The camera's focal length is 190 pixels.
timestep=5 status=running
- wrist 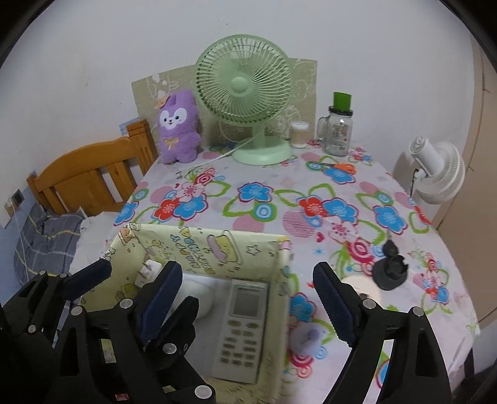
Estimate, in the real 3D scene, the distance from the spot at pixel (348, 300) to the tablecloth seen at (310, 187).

distance from the spot at pixel (348, 300) to the tablecloth seen at (310, 187) is roughly 0.346 metres

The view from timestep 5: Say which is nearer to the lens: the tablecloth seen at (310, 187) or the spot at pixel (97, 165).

Comparing how far the tablecloth seen at (310, 187) and the spot at pixel (97, 165) are from the camera, the nearer is the tablecloth seen at (310, 187).

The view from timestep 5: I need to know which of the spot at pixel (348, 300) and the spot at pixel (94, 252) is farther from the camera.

Comparing how far the spot at pixel (348, 300) and the spot at pixel (94, 252) are from the camera, the farther is the spot at pixel (94, 252).

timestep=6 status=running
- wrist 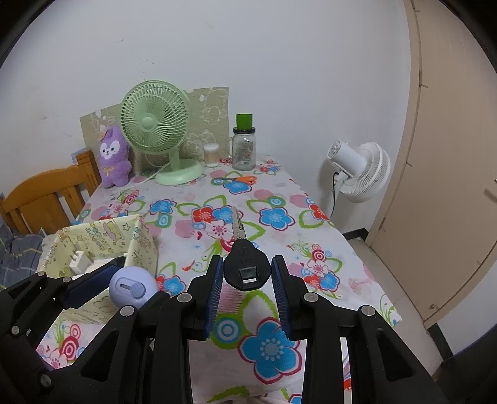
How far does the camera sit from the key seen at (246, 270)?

The camera sees the key seen at (246, 270) at a depth of 0.117 metres.

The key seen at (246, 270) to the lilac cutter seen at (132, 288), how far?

A straight line from the key seen at (246, 270) to the lilac cutter seen at (132, 288) would be 0.084 metres long.

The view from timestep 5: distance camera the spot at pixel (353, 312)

The depth at the spot at pixel (353, 312) is 0.063 metres.

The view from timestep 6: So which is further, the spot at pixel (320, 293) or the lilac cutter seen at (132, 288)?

Comparing how far the spot at pixel (320, 293) and the lilac cutter seen at (132, 288) are from the camera, the farther is the spot at pixel (320, 293).

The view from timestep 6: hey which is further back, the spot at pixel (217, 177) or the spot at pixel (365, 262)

Between the spot at pixel (365, 262) and the spot at pixel (217, 177), the one that lies farther from the camera is the spot at pixel (365, 262).

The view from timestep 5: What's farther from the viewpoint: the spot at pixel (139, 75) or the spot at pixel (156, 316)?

Seen from the camera, of the spot at pixel (139, 75) and the spot at pixel (156, 316) the further one is the spot at pixel (139, 75).

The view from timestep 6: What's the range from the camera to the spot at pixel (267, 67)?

The camera is separated from the spot at pixel (267, 67) by 0.549 metres.

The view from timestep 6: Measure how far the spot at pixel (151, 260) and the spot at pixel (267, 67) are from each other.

The distance separating the spot at pixel (151, 260) and the spot at pixel (267, 67) is roughly 0.706 metres.

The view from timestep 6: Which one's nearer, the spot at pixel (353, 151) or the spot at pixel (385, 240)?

Of the spot at pixel (353, 151) and the spot at pixel (385, 240), the lower depth value goes to the spot at pixel (353, 151).

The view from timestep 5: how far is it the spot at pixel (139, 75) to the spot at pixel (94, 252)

The distance of the spot at pixel (139, 75) from the spot at pixel (94, 252) is about 0.544 metres.

